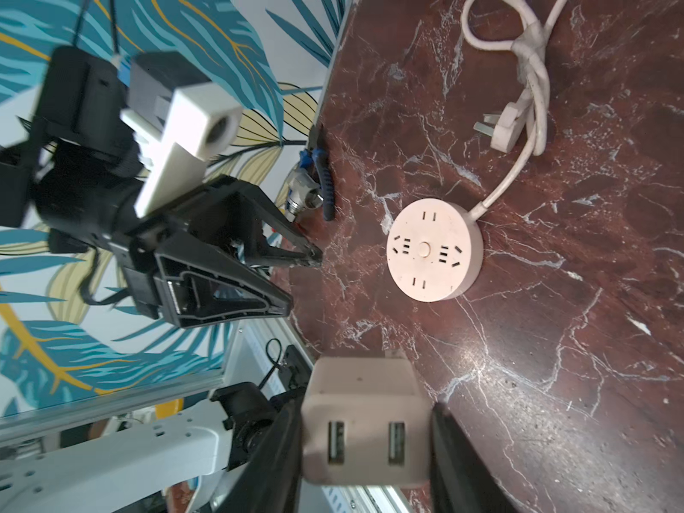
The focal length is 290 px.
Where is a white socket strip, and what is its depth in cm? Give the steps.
Position in the image: (434, 239)
Opposite edges: (386, 250), (482, 250)
Apparent size = 482 - 386 = 96 px
Real size: about 10.3 cm
Depth = focal length * real size / apparent size = 290 * 10.3 / 96 = 31.1 cm
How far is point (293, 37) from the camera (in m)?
0.480
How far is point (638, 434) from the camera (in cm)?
20.7
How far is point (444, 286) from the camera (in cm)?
28.3
